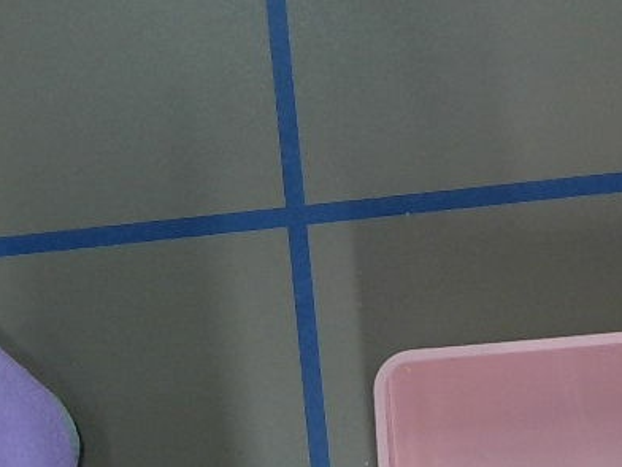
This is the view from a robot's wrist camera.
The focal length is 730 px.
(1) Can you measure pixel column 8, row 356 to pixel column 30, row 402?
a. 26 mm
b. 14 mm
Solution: a
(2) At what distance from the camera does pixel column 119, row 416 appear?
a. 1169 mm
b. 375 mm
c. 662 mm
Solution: b
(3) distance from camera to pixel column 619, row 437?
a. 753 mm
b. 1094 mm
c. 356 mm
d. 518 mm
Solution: c
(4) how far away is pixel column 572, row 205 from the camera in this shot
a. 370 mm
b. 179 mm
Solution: a
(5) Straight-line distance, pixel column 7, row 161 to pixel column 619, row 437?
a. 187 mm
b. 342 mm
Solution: b
